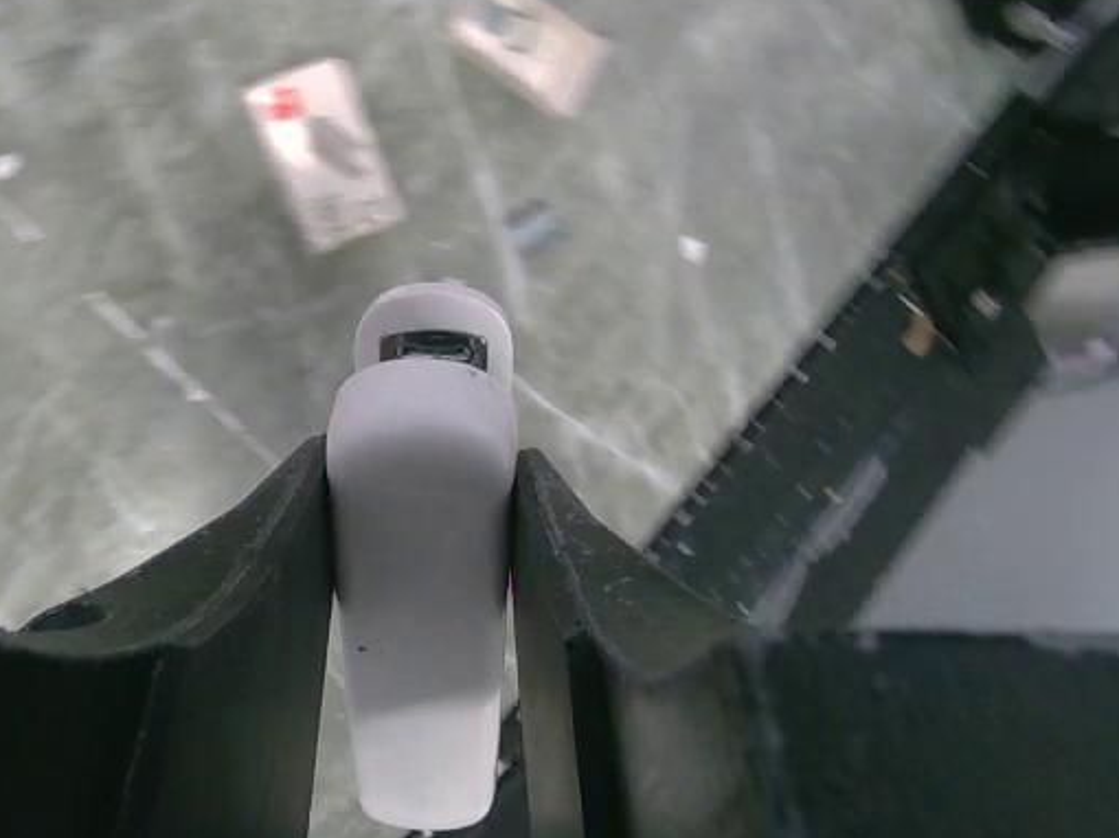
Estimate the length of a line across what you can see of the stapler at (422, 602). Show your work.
Real size ≈ 10.6 cm
Endpoints: (422, 284), (422, 828)
Apparent size = 828 - 284 = 544 px
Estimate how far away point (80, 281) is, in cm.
25.1
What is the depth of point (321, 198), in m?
0.26
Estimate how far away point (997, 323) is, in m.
0.42
